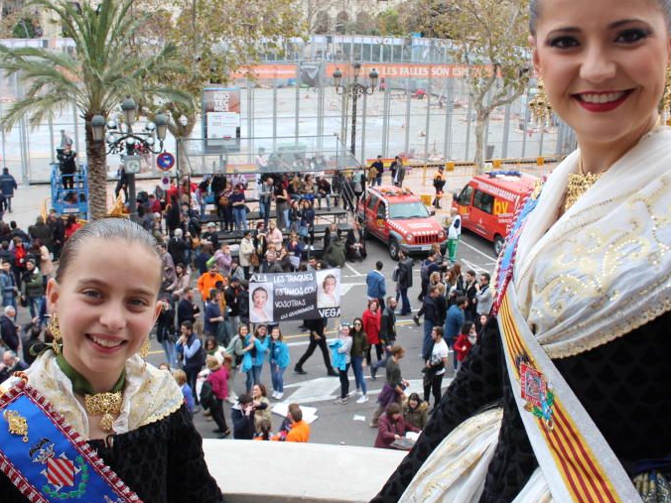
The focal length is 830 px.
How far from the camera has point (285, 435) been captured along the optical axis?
27.7ft

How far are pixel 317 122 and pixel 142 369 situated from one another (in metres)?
26.3

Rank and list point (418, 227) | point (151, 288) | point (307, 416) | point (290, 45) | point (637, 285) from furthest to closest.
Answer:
point (290, 45)
point (418, 227)
point (307, 416)
point (151, 288)
point (637, 285)

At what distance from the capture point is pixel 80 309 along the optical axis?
2205 millimetres

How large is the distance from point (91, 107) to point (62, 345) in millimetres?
14682

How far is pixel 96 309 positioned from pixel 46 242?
13.9 m

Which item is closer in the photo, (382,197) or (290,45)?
(382,197)

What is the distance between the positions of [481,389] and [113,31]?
1501cm

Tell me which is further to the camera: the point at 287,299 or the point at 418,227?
the point at 418,227

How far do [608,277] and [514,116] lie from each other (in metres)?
29.9

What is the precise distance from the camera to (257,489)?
2.73 meters

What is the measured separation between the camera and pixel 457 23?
24092 millimetres

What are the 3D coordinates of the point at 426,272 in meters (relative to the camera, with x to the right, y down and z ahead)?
(1.65, 0.38, 15.16)

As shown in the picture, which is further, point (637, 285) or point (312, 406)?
point (312, 406)

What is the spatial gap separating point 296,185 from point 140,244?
18794 millimetres

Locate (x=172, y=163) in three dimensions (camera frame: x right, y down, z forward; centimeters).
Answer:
(-373, -202, 1911)

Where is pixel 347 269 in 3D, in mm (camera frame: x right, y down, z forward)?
(266, 379, 17806)

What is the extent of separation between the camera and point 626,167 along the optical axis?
1.68 metres

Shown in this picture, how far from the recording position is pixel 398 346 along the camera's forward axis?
10.5 metres

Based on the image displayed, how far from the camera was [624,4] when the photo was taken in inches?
63.4

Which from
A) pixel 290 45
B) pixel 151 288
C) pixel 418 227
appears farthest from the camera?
pixel 290 45

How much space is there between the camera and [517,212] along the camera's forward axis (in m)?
2.14

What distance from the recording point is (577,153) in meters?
1.95
